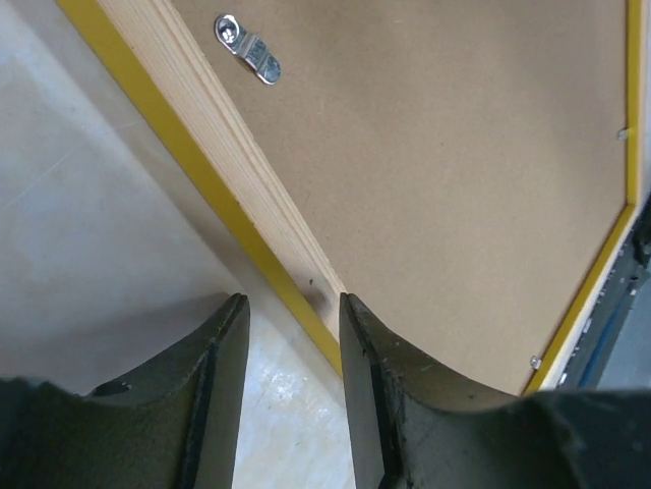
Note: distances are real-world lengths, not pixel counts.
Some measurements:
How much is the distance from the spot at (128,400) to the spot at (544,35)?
277 mm.
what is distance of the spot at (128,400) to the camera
60 mm.
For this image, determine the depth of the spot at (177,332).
136 mm.
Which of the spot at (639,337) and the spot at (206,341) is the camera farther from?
The spot at (639,337).
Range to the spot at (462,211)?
229 mm.
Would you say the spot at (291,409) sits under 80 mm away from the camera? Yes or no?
No.
